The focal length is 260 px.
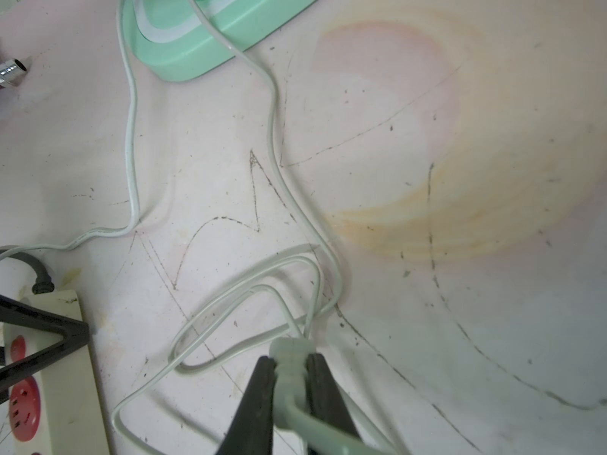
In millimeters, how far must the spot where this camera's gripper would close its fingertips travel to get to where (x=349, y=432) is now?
38

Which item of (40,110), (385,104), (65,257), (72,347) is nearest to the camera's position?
(385,104)

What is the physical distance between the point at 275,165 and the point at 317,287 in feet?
0.235

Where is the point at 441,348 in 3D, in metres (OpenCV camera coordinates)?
(0.060, 0.050, 0.118)

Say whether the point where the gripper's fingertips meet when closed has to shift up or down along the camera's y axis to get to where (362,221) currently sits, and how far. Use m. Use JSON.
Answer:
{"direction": "up", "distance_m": 0.052}

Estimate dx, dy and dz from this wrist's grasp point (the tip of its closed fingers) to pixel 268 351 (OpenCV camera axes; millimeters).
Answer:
(-15, 15, 47)

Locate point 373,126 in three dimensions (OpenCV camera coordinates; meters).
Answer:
(0.037, -0.051, 0.140)

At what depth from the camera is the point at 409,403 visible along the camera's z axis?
119mm

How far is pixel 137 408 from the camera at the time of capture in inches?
6.53

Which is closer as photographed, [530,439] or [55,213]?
[530,439]

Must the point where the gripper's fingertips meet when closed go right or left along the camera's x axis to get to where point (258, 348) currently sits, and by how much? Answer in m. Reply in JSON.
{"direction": "left", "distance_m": 0.021}

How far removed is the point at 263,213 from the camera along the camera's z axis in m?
0.154

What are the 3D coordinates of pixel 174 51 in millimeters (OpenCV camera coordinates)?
(-89, -112, 168)

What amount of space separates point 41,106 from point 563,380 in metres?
0.446

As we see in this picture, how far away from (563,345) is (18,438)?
0.295 m

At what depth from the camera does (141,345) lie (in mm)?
171

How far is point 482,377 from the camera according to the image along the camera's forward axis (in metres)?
0.112

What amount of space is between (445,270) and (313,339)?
7.1 centimetres

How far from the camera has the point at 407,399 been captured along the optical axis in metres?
0.119

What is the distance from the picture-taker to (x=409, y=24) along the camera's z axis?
140mm

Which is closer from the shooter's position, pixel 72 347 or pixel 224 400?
pixel 224 400

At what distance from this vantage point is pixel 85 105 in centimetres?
22.8

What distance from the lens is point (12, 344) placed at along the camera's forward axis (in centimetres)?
16.5

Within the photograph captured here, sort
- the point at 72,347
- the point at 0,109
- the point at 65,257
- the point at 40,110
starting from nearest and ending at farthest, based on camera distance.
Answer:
the point at 72,347
the point at 65,257
the point at 40,110
the point at 0,109

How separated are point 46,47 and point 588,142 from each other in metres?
0.465

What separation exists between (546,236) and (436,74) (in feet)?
0.279

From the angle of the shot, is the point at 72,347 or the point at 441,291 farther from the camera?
the point at 72,347
